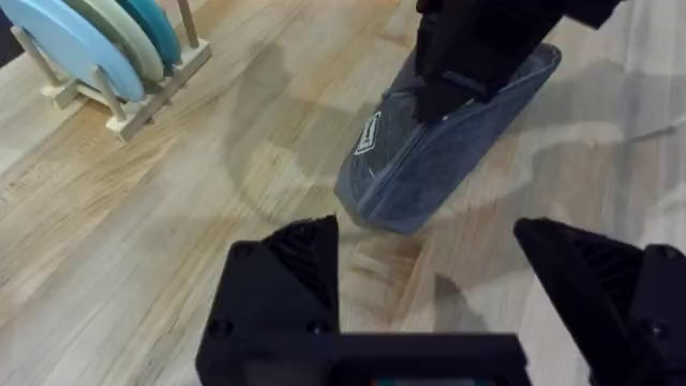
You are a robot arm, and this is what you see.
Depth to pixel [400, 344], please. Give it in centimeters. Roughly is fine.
9 centimeters
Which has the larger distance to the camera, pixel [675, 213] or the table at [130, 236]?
pixel [675, 213]
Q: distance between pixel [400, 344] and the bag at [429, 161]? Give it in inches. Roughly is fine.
8 inches
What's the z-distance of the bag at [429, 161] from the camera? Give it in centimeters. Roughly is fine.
27 centimeters
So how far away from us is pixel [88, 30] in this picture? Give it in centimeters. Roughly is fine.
25 centimeters
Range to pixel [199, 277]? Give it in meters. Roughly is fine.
0.29 meters
